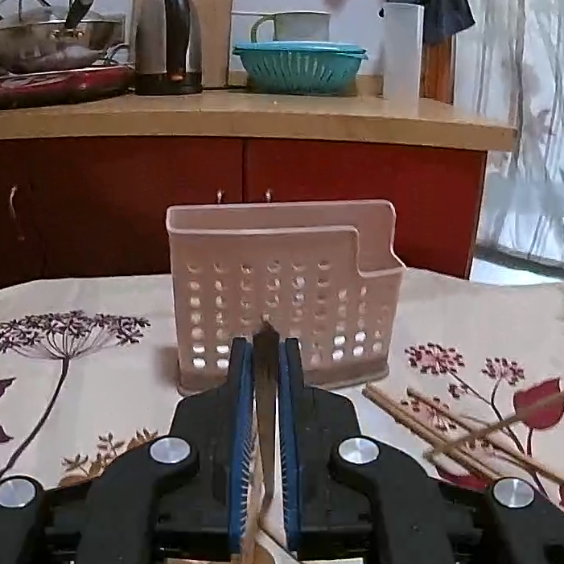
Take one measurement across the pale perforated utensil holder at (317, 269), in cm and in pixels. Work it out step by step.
Actual size ≈ 17.7 cm
Edge pixels: (174, 300), (399, 290)
Size in pixels = √((399 − 174)² + (300 − 290)²) = 225 px
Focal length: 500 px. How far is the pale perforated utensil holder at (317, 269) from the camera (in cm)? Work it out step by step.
Distance = focal length × actual size ÷ size in pixels = 500 × 17.7 ÷ 225 = 39.3 cm
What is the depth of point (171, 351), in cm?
45.2
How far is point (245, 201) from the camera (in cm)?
75.4
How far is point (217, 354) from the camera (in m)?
0.379
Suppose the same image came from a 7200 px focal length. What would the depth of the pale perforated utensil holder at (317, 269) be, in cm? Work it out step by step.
Distance = focal length × actual size ÷ size in pixels = 7200 × 17.7 ÷ 225 = 566.4 cm
